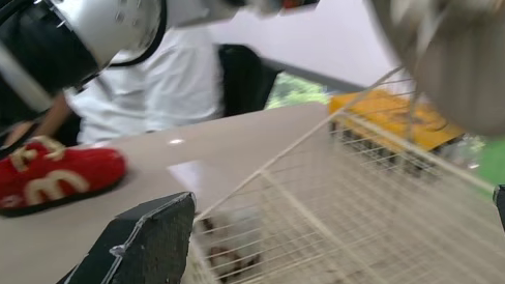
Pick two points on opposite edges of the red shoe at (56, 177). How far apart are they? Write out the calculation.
Physical span ≈ 8.5 cm
Opposite edges: (45, 138), (63, 203)
Apparent span = √((63 - 45)² + (203 - 138)²) = 67 px
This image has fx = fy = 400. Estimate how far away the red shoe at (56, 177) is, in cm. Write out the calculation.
Depth = focal length · physical span / apparent span = 400 · 8.5 / 67 = 50.7 cm
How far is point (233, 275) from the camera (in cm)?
38.7
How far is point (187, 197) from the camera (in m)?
0.098
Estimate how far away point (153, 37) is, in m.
0.303
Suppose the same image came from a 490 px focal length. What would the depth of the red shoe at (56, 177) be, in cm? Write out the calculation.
Depth = focal length · physical span / apparent span = 490 · 8.5 / 67 = 62.2 cm
